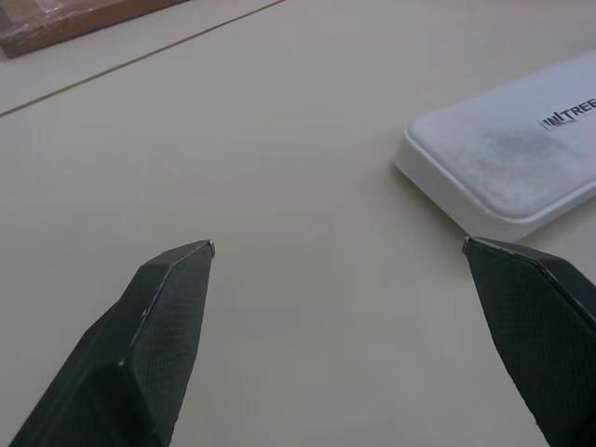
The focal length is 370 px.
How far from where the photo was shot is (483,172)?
16.9 cm

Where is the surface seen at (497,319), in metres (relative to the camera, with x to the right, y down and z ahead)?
(0.047, 0.022, 0.084)

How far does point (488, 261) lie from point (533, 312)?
0.02m

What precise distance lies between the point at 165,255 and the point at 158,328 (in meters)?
0.02

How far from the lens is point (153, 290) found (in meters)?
0.07

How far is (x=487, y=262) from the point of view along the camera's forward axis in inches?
3.54

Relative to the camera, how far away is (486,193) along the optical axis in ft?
0.53

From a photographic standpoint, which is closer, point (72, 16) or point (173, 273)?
point (173, 273)

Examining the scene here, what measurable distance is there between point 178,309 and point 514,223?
0.476ft

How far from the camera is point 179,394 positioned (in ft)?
0.23

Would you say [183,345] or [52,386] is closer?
[52,386]

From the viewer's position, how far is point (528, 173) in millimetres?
168

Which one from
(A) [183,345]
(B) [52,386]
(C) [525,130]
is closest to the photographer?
(B) [52,386]

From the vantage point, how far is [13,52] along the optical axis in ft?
1.12

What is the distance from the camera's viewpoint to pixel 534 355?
2.79 inches

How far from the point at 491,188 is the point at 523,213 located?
0.02 m

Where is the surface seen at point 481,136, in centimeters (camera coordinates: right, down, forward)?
(9.3, -4.5, 18.3)

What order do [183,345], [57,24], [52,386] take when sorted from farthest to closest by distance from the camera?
[57,24] → [183,345] → [52,386]

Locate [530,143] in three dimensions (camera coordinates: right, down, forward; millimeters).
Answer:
(116, -41, 180)

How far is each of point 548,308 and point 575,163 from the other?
0.14m

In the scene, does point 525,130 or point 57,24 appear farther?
point 57,24

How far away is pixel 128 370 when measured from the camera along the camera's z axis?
0.06 m

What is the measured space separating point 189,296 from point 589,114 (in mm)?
225
